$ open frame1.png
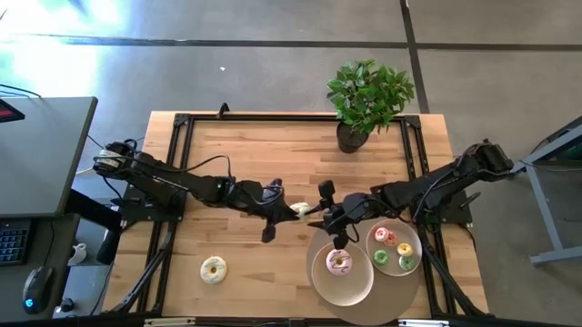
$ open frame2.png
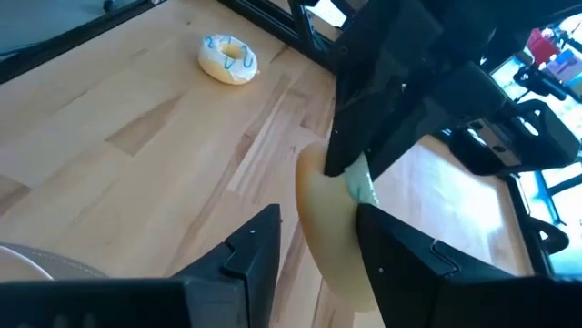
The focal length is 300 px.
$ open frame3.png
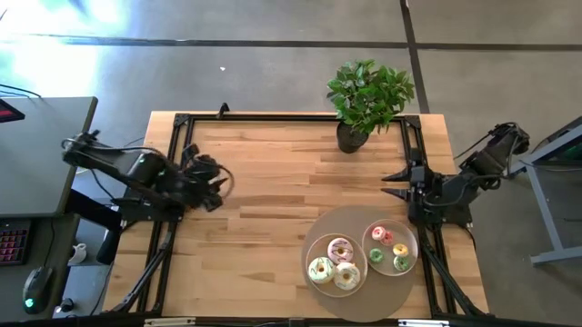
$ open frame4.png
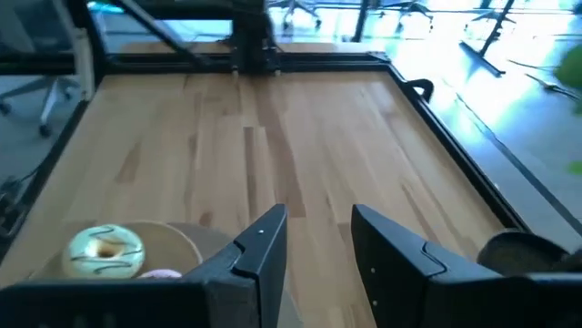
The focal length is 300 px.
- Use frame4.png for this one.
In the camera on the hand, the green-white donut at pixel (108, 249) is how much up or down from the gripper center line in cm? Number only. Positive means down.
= 15.9
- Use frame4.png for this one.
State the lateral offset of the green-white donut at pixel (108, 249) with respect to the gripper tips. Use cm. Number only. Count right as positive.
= -23.5
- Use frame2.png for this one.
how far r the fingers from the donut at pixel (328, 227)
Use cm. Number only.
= 0.7
